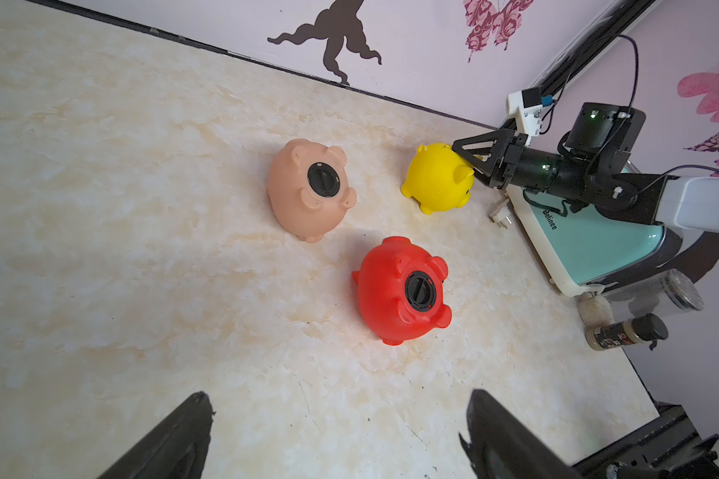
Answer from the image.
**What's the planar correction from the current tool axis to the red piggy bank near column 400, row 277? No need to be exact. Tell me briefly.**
Shift 7 cm right and 8 cm down.

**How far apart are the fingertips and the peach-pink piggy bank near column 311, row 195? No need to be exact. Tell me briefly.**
I'd put it at 26 cm.

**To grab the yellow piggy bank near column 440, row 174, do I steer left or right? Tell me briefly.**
The answer is right.

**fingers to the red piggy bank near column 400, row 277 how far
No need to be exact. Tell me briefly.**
Estimated at 23 cm.

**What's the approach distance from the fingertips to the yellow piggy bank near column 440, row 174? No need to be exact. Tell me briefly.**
That'd be 40 cm.

